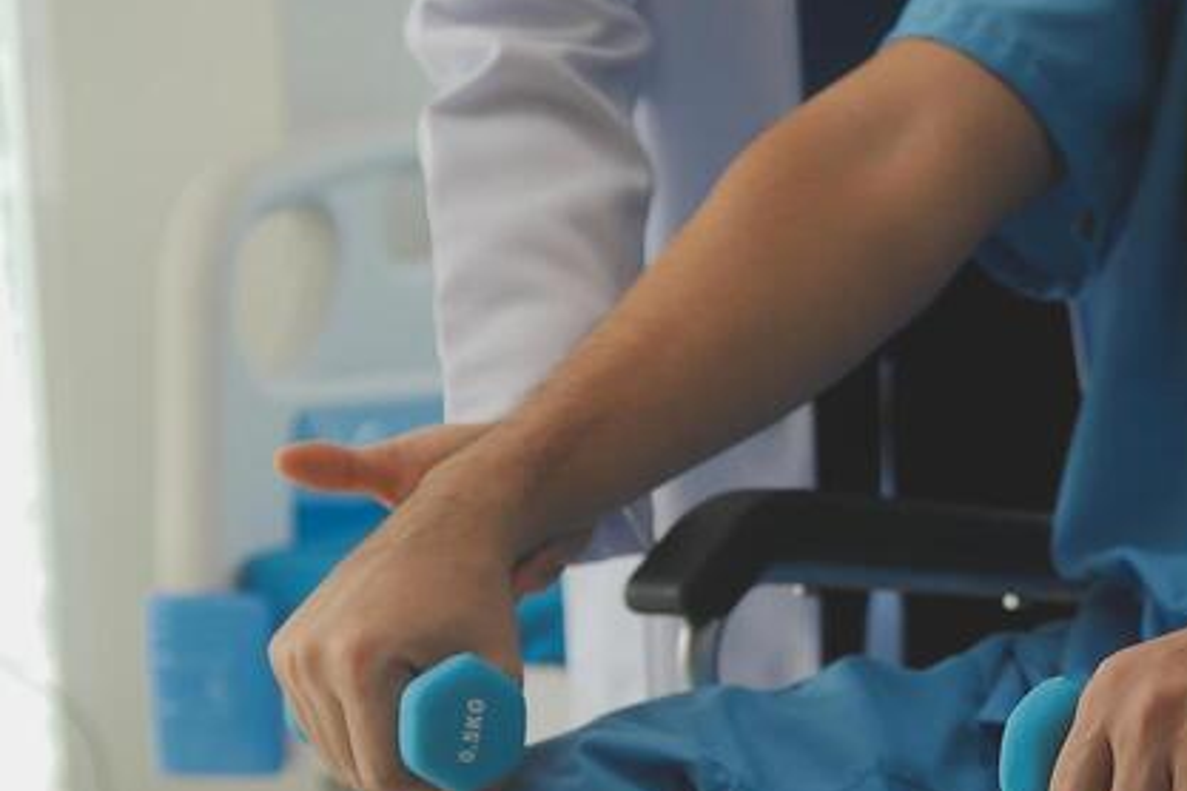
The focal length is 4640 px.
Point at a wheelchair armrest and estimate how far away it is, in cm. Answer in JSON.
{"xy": [843, 550], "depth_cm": 220.5}
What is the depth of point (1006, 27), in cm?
220.7
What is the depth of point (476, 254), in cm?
236.3
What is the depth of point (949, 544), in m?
2.255
